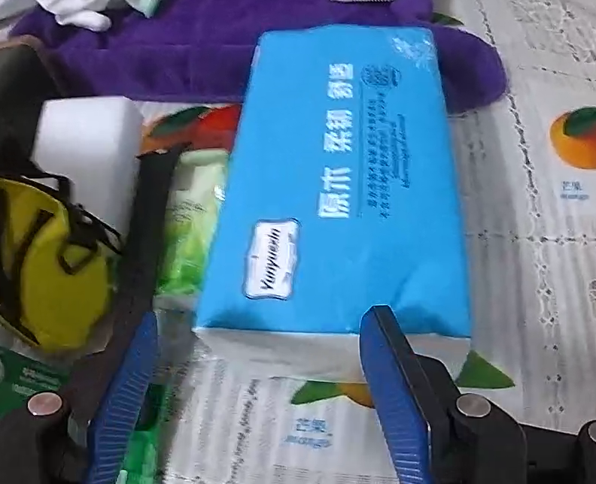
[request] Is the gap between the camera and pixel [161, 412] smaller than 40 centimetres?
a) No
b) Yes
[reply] b) Yes
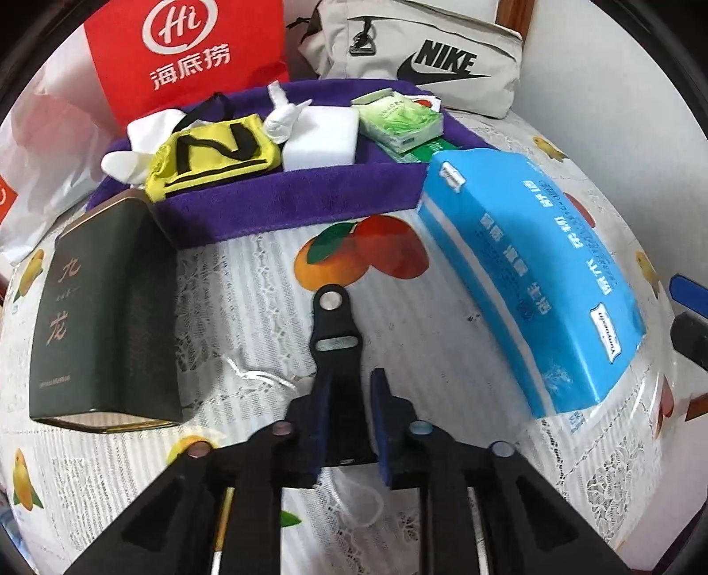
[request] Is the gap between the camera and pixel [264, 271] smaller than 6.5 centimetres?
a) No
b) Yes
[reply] a) No
